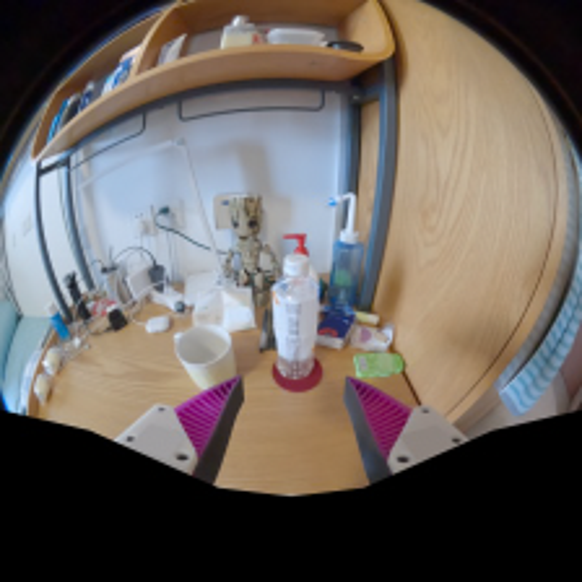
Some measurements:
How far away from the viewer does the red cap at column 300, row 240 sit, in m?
0.372m
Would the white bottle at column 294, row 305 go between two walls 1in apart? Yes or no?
No
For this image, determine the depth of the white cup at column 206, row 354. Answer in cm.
36.8cm
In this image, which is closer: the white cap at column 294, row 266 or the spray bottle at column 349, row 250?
The white cap
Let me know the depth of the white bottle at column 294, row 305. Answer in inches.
10.3in
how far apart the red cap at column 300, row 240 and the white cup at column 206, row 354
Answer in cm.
25.6cm
